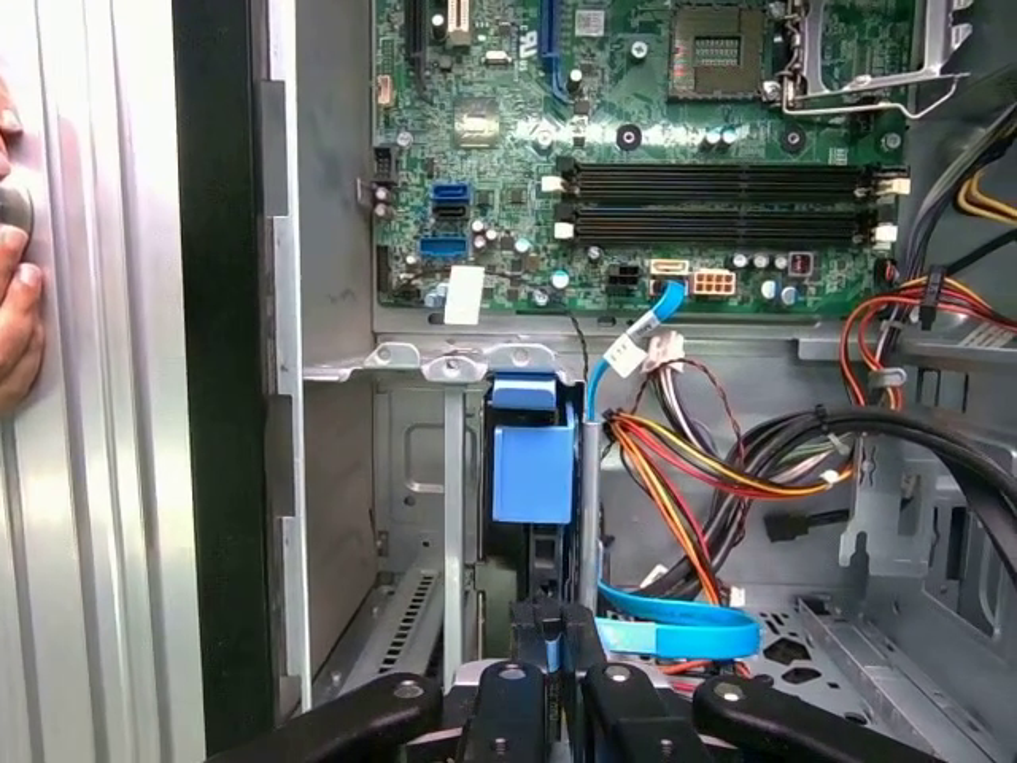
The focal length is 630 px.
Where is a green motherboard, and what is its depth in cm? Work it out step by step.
Pixel: (499, 94)
Edge pixels: (376, 154), (902, 159)
Size in pixels = sqrt((902 - 376)^2 + (159 - 154)^2) = 526 px
Real size: about 24.2 cm
Distance from the camera = focal length * real size / size in pixels = 630 * 24.2 / 526 = 29.0 cm
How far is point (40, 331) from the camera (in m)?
0.334
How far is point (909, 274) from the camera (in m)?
0.281
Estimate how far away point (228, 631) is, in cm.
16.1
